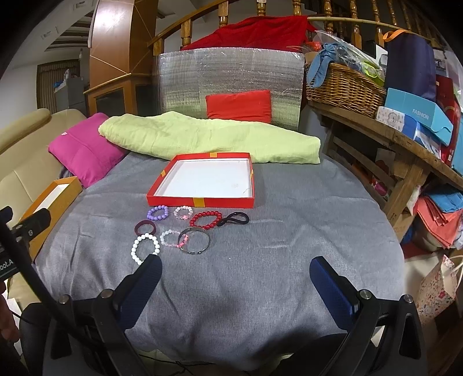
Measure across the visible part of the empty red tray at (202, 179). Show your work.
Real span ≈ 28.2 cm
Edge pixels: (157, 178), (254, 180)
Span in pixels = √((254 - 157)² + (180 - 178)²) = 97 px
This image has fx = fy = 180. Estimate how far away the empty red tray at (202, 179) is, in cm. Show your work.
Depth = focal length × real span / span in pixels = 180 × 28.2 / 97 = 52.3 cm
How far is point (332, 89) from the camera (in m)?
0.60
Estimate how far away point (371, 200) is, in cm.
46.6
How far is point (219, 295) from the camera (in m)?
0.25
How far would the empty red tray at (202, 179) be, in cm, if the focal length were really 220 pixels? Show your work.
Depth = focal length × real span / span in pixels = 220 × 28.2 / 97 = 64.0 cm
